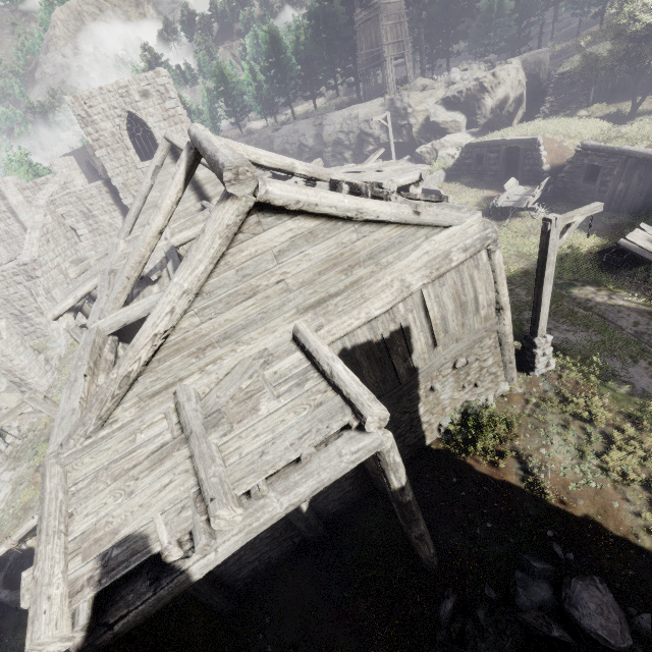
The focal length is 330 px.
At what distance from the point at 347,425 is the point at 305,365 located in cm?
130

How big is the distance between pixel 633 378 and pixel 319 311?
31.0 feet

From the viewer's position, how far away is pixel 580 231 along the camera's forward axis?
1516cm

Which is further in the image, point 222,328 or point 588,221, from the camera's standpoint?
point 588,221

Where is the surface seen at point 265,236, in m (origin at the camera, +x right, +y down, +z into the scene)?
(-0.92, -1.36, 4.96)

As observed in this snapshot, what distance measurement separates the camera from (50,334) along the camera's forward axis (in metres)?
20.7

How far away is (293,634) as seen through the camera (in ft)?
24.3

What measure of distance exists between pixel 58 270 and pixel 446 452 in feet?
85.0

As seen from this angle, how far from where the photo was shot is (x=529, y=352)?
32.4 ft

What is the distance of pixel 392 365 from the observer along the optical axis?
24.5 feet

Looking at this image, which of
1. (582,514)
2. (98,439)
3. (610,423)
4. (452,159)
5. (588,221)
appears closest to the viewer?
(98,439)

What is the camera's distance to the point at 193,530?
13.4 ft

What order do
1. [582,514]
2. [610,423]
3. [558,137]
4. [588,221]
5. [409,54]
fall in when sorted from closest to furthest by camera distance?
[582,514], [610,423], [588,221], [558,137], [409,54]

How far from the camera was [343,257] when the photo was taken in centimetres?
585

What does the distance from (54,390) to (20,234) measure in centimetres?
1860

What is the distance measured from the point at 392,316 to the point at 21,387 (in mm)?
21607

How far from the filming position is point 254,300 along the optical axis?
17.8 feet

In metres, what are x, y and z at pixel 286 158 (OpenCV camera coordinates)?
(-1.08, -4.63, 9.00)

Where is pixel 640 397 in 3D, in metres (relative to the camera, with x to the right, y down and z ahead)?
(8.46, 1.93, 8.77)

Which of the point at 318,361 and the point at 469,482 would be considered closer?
the point at 318,361

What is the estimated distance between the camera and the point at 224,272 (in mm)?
4938

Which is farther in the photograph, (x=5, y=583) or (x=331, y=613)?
(x=5, y=583)

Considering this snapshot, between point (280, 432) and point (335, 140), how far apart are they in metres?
33.5
